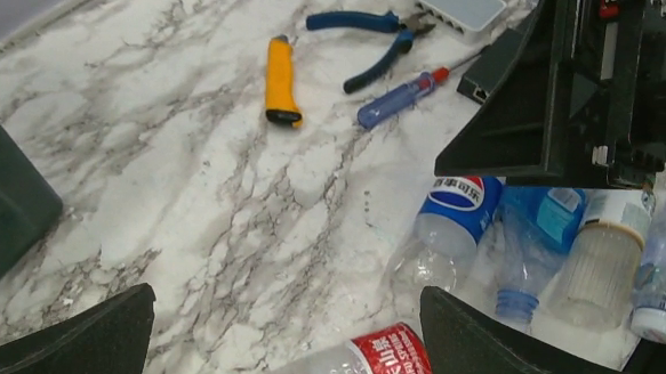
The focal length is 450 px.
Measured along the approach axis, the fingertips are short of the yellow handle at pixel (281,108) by 320 millimeters.
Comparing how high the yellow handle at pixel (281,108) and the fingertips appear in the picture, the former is higher.
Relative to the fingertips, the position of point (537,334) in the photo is lower.
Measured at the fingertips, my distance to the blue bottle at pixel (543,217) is 347 millimeters.
